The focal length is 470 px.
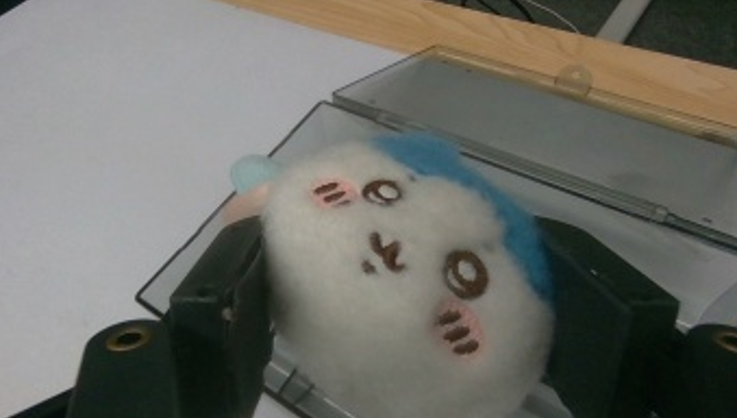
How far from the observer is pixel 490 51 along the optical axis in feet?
1.135

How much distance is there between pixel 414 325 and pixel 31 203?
282mm

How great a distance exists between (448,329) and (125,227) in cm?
22.9

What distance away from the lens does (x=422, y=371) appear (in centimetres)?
7.0

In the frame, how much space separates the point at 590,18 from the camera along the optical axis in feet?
4.874

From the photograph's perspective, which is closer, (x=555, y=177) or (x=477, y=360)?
(x=477, y=360)

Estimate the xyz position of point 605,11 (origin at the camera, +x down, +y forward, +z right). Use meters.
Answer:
(-0.605, 1.495, 0.728)

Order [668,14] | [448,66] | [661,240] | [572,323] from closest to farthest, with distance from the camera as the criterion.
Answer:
[572,323] → [661,240] → [448,66] → [668,14]

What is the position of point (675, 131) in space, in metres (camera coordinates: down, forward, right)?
(-0.041, 0.257, 0.162)

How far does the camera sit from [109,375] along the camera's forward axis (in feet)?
0.181

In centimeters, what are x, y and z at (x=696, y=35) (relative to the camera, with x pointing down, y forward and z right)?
(-48.8, 137.9, 92.7)

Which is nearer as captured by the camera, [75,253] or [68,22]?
[75,253]

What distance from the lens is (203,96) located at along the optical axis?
1.028ft

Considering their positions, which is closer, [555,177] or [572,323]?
[572,323]

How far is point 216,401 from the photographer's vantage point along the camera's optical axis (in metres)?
0.064

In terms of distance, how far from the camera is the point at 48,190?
27.1cm

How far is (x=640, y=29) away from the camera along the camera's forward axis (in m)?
1.418

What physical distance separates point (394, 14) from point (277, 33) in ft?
0.326

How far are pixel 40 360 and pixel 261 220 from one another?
192 mm

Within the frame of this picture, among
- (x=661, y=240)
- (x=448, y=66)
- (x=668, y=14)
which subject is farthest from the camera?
(x=668, y=14)

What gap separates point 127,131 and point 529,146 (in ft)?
0.803

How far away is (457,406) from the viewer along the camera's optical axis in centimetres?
7.2

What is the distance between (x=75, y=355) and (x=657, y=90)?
361 millimetres
